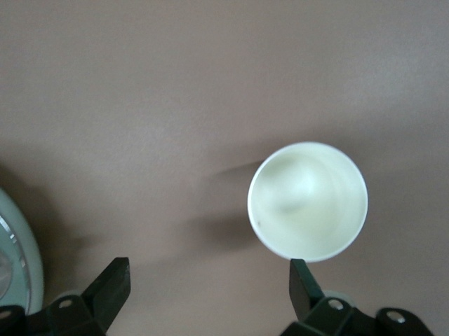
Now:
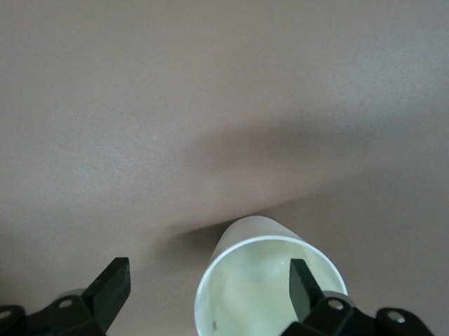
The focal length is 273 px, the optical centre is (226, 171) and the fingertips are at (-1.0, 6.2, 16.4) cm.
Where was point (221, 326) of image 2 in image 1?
[264, 223]
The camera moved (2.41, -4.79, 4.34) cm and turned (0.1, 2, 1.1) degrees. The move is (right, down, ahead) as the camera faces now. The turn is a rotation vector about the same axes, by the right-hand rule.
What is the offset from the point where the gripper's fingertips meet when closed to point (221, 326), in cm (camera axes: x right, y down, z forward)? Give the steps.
In image 1: (264, 223)
Lens distortion: small
Corrected for the turn = (264, 223) rotated by (-0.1, -2, -1.1) degrees = (255, 223)
Parallax in y = 223 − 326 = -103 px
Pixels from centre = 223 − 171 = 52 px
Depth = (focal length × move down − pixels from centre × move ahead) / parallax = (273 × (-4.79) − 52 × 4.34) / (-103) = (-1307.67 − 225.68) / (-103) = -1533.35 / (-103) = 14.9 cm
Right of the camera ≈ -0.3 cm
Down from the camera ≈ 8.6 cm
From the fingertips = (right, down, depth) − fingertips = (-0.3, 8.6, 14.9) − (-1.0, 6.2, 16.4) = (0.7, 2.4, -1.5) cm
Between the fingers? no
